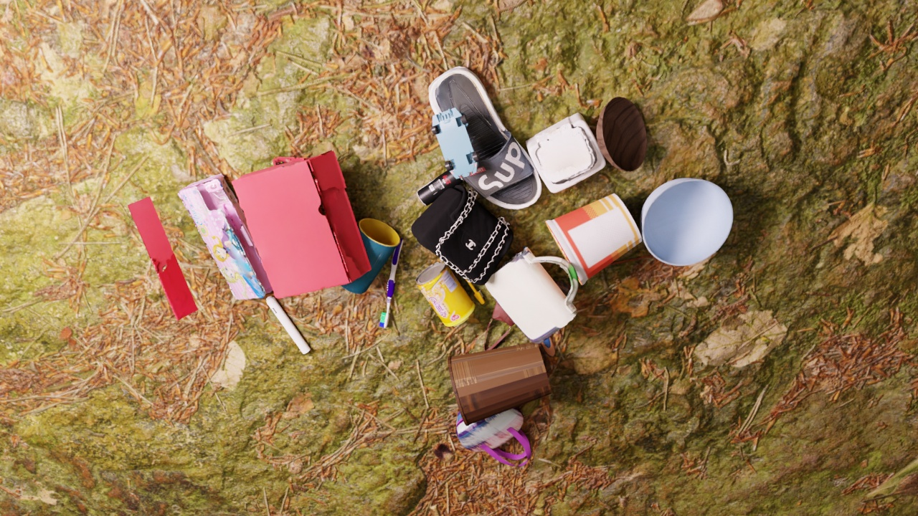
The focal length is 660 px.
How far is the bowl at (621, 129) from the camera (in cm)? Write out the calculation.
Edges: (622, 97), (622, 171)
Physical span ≈ 11.8 cm
Apparent span = 171 - 97 = 74 px
Depth = focal length * physical span / apparent span = 660 * 11.8 / 74 = 105.2 cm
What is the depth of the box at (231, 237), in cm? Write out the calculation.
Edges: (198, 181), (261, 298)
Physical span ≈ 23.5 cm
Apparent span = sqrt((261 - 198)^2 + (298 - 181)^2) = 133 px
Depth = focal length * physical span / apparent span = 660 * 23.5 / 133 = 116.6 cm
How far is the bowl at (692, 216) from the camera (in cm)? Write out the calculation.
Edges: (640, 220), (733, 220)
Physical span ≈ 15.5 cm
Apparent span = 733 - 640 = 93 px
Depth = focal length * physical span / apparent span = 660 * 15.5 / 93 = 110.0 cm
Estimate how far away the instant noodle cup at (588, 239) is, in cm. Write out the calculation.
Edges: (563, 254), (631, 215)
Physical span ≈ 13.2 cm
Apparent span = sqrt((631 - 563)^2 + (254 - 215)^2) = 78 px
Depth = focal length * physical span / apparent span = 660 * 13.2 / 78 = 111.7 cm
